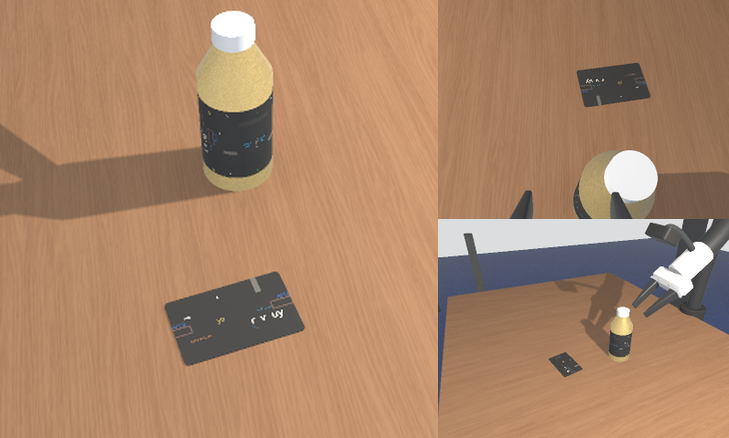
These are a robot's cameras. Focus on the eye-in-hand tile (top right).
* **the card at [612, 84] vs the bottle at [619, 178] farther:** card
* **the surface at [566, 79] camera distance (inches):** 13.7
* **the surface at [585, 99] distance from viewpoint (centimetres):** 33.8
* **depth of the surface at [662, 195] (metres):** 0.298
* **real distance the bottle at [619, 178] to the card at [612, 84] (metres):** 0.204
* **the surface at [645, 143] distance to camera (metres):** 0.322
